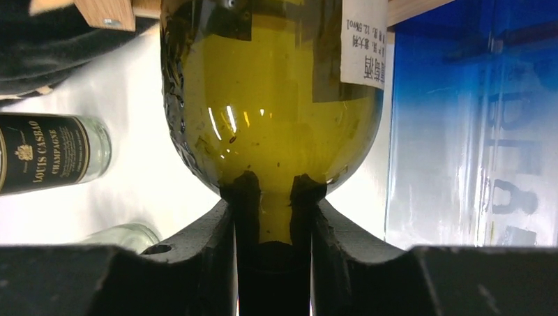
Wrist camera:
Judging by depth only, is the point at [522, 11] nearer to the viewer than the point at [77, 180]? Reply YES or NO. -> YES
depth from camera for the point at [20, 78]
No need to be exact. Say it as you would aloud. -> Two hundred ninety-nine millimetres
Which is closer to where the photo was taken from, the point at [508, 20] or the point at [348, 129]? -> The point at [348, 129]
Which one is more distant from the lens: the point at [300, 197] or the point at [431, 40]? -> The point at [431, 40]
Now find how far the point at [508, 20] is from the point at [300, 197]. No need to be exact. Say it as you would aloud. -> Two hundred two millimetres
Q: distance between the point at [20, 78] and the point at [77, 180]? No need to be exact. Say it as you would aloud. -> One hundred sixteen millimetres
